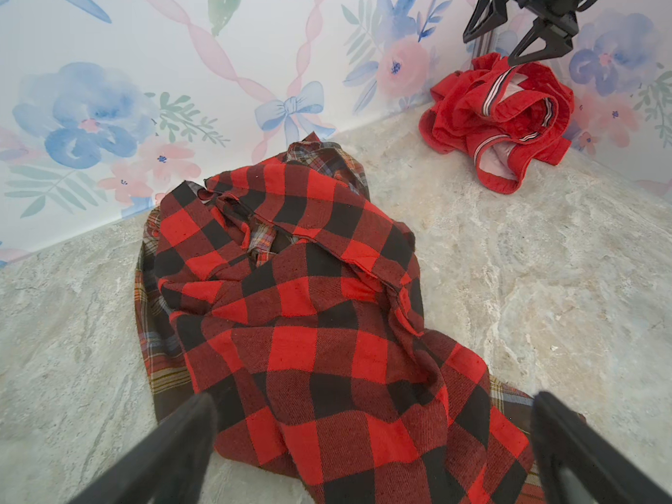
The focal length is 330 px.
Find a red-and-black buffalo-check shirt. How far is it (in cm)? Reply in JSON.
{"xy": [352, 398], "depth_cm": 28.6}
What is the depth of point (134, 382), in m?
0.369
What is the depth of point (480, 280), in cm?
45.5
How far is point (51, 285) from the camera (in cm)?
45.4
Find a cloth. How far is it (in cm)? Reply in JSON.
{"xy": [497, 115], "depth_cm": 53.9}
